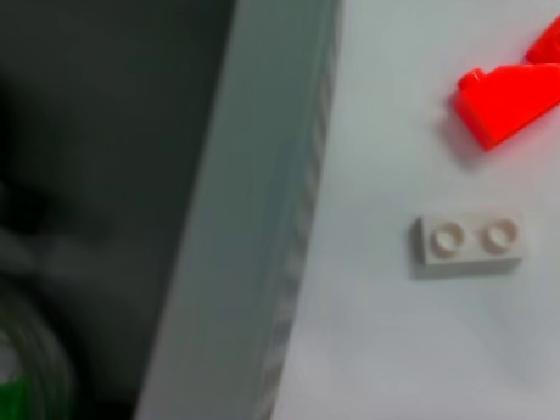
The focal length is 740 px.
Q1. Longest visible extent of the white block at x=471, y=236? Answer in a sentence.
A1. It comes to about 3.0 centimetres.

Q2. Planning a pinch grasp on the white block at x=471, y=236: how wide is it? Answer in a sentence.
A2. I'd estimate 1.5 centimetres.

